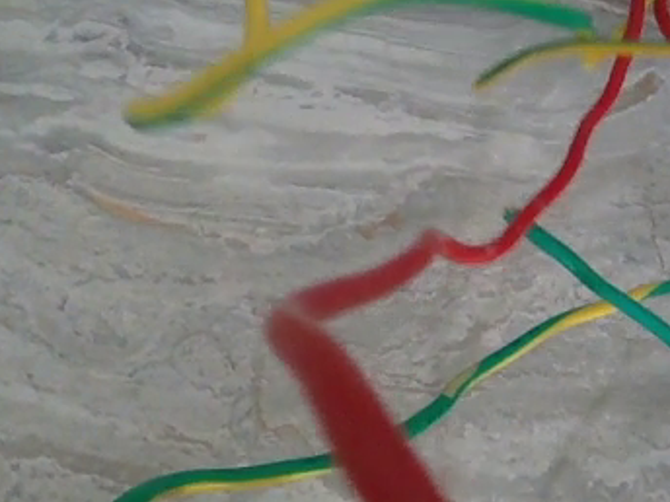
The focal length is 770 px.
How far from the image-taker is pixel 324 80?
7.60 inches

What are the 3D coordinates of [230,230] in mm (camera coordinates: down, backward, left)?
(-5, -183, 25)

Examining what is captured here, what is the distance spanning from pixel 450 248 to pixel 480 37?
0.06 m

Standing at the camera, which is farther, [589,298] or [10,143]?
[589,298]

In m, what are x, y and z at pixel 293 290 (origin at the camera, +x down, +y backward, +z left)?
(0.010, -0.183, 0.010)

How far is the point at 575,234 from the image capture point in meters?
0.20

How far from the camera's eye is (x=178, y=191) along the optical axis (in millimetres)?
182

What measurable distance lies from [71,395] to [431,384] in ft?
0.27

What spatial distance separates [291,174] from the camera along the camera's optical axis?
18.7 cm

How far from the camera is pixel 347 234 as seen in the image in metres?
0.19

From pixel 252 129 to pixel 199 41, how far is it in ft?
0.08

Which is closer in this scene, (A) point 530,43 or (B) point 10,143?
(B) point 10,143

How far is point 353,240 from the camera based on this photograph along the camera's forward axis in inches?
7.39

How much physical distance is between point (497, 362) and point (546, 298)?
0.070 ft

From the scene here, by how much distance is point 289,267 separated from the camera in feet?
0.60

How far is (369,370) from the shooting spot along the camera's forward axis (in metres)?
0.18

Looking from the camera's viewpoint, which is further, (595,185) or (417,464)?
(595,185)

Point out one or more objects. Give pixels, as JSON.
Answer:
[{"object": "red cable", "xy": [386, 466]}]
